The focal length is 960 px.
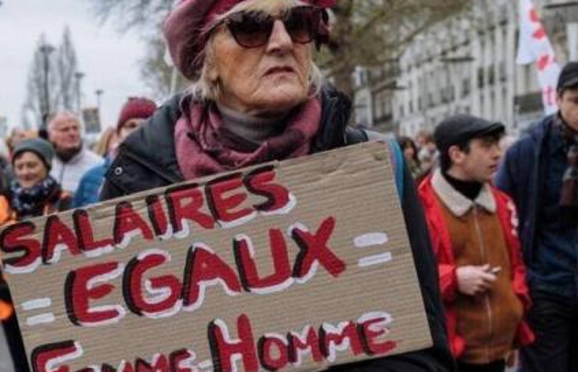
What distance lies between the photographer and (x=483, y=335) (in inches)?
166

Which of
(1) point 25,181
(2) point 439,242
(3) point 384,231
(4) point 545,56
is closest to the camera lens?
(3) point 384,231

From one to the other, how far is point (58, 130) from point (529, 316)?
3541 mm

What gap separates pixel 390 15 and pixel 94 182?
18.7 m

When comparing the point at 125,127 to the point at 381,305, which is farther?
the point at 125,127

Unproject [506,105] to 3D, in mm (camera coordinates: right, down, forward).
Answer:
(11997, -4429, 53635)

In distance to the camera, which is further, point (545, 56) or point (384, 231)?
point (545, 56)

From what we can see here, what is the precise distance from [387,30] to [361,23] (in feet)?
2.60

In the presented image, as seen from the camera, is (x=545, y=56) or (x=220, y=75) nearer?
(x=220, y=75)

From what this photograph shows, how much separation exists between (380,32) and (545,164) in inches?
816

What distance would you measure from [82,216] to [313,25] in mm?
616

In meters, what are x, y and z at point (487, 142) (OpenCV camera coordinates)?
(0.89, -0.19, 4.36)

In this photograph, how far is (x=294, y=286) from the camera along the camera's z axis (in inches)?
72.3

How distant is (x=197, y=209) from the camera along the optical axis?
1.84 m

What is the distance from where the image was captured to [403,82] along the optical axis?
260 feet

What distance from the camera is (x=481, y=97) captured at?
5805 centimetres

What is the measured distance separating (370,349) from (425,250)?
26 centimetres

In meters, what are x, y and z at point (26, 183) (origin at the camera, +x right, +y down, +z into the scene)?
(-1.54, -0.01, 5.58)

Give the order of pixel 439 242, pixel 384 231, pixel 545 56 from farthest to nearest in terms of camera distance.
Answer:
pixel 545 56
pixel 439 242
pixel 384 231

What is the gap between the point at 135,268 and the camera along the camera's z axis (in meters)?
1.85

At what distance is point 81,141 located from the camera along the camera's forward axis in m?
6.73

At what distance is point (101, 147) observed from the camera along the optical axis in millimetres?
8033

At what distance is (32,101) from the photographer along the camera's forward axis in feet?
198
